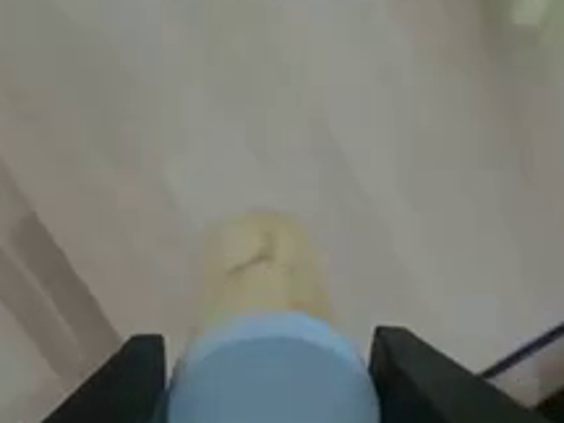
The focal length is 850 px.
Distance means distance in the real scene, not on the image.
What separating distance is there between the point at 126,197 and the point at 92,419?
146 millimetres

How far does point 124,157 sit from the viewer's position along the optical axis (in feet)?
0.711

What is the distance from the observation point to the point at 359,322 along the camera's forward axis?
0.248 m

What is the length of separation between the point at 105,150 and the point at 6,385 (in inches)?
4.09

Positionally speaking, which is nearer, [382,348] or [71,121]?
[382,348]

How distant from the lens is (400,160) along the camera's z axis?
0.778 ft

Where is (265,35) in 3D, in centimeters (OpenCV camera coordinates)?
(-0.5, -4.5, 21.8)

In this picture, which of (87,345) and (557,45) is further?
(87,345)

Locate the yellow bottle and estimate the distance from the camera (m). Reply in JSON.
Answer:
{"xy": [267, 416], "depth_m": 0.096}

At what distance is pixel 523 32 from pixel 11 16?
13.5cm

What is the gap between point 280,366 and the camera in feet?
0.311

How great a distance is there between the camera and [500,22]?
235 millimetres

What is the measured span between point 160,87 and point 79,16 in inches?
1.05

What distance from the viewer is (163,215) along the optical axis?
0.224m

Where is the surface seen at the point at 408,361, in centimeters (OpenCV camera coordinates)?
(1.4, 1.7, 9.6)

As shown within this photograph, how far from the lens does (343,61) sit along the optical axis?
0.226 m

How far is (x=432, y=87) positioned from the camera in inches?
9.22

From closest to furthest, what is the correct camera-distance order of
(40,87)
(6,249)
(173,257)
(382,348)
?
(382,348) → (40,87) → (173,257) → (6,249)
